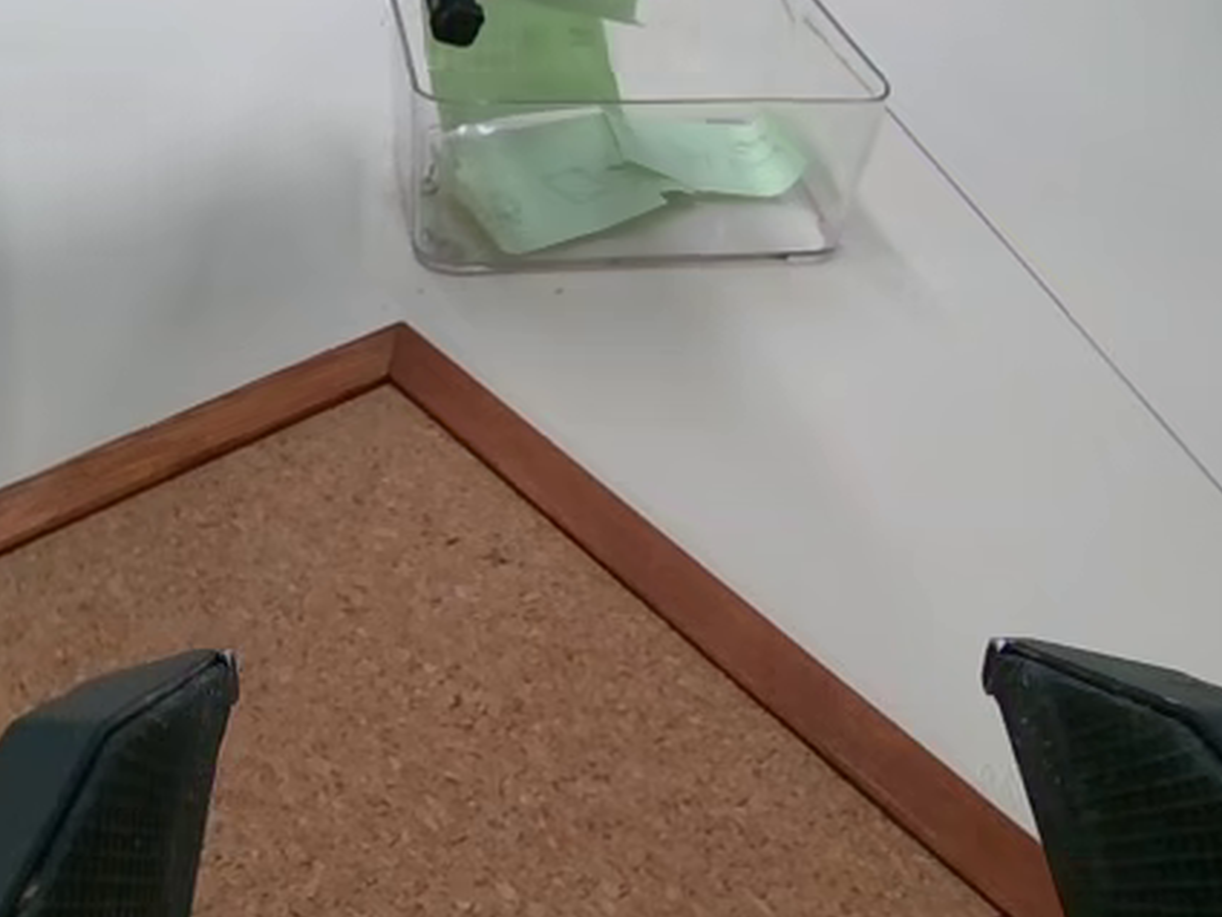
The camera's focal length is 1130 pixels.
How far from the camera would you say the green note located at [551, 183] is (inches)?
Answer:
13.8 in.
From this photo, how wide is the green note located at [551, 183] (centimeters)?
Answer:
3.6 cm.
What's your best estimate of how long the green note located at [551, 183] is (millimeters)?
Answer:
58 mm.
